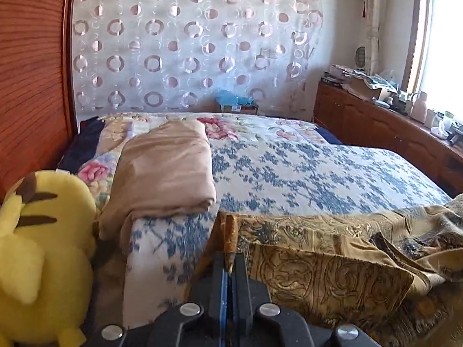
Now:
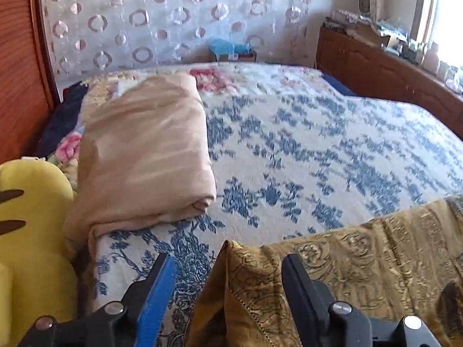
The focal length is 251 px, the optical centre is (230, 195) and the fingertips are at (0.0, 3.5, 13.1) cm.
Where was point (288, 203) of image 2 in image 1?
[264, 210]
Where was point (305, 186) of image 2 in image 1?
[277, 201]
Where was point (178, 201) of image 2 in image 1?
[191, 200]
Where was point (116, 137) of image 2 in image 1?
[147, 160]
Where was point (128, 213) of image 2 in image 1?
[156, 204]
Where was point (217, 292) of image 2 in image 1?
[212, 250]
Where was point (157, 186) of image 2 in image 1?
[177, 190]
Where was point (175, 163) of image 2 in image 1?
[190, 178]
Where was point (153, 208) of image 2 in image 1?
[174, 203]
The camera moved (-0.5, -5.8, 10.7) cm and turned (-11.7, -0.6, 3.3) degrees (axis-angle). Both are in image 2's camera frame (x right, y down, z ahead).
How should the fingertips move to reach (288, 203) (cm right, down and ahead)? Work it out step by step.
Same point in image 1: (264, 210)
Lens distortion: small
Corrected for the turn = (264, 210) rotated by (11.7, 0.6, -3.3) degrees = (266, 156)
Disparity in y = 156 - 203 = -47 px
Pixels from centre = 156 - 195 = -39 px
Depth = (focal length * move down - pixels from centre * move ahead) / disparity = (251 * (-5.8) - (-39) * 10.7) / (-47) = (-1455.8 - (-417.3)) / (-47) = -1038.5 / (-47) = 22.1 cm
Right of the camera = (x - centre x) * depth / focal length = (288 - 230) * 22.1 / 251 = 5.1 cm
Down from the camera = (y - centre y) * depth / focal length = (203 - 195) * 22.1 / 251 = 0.7 cm
From the fingertips = (right, down, depth) - fingertips = (5.1, 0.7, 22.1) - (0.0, 3.5, 13.1) = (5.1, -2.8, 9.0) cm
Would closing now pinch that exact spot? no
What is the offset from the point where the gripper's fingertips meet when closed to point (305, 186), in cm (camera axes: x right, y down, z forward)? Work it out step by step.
Same point in image 1: (277, 201)
Lens distortion: small
Corrected for the turn = (277, 201) rotated by (11.7, 0.6, -3.3) degrees = (279, 146)
Disparity in y = 146 - 186 = -40 px
Pixels from centre = 146 - 195 = -49 px
Depth = (focal length * move down - pixels from centre * move ahead) / disparity = (251 * (-5.8) - (-49) * 10.7) / (-40) = (-1455.8 - (-524.3)) / (-40) = -931.5 / (-40) = 23.3 cm
Right of the camera: about 7.2 cm
Down from the camera: about -0.8 cm
From the fingertips = (right, down, depth) - fingertips = (7.2, -0.8, 23.3) - (0.0, 3.5, 13.1) = (7.2, -4.3, 10.2) cm
Would closing now pinch that exact spot? no
